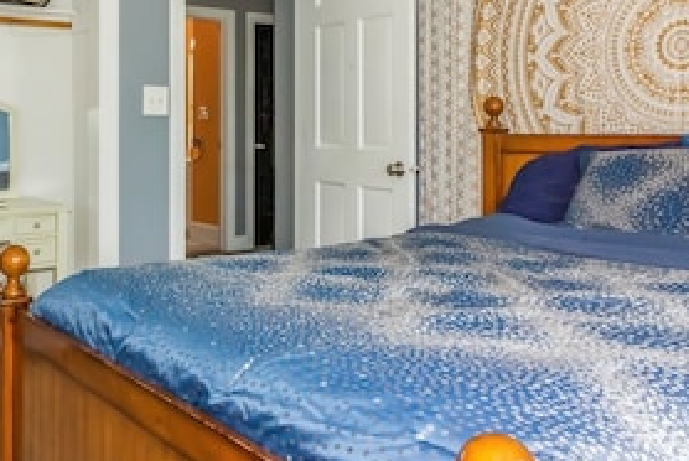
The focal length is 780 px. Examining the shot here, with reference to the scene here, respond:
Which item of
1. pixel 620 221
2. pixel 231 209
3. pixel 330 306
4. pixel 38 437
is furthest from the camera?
pixel 231 209

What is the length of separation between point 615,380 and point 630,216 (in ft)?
4.54

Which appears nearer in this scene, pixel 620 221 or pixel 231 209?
pixel 620 221

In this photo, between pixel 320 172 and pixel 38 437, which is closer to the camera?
pixel 38 437

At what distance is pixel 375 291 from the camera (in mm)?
1697

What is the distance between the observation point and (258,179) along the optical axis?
22.2 feet

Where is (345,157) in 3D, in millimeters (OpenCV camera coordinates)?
(-8, -365, 3896)

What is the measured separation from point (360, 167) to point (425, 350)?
103 inches

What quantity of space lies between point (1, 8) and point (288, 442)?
2.87m

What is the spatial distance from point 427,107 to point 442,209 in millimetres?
469

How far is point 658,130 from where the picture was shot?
3.01 meters

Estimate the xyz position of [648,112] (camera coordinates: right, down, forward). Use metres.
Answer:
(1.07, -0.44, 3.03)

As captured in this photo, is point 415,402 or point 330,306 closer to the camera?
point 415,402

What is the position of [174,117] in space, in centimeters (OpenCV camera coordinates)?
(-80, -53, 358)

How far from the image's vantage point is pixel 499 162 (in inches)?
133

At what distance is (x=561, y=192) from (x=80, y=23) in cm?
219

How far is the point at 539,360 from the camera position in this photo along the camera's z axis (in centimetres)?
122

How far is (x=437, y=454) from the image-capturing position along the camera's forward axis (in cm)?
96

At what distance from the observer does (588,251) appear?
7.40 ft

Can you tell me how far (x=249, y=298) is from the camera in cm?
159

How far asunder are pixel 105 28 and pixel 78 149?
610mm

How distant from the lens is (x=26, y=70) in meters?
3.59

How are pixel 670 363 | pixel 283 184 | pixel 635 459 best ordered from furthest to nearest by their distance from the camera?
pixel 283 184, pixel 670 363, pixel 635 459
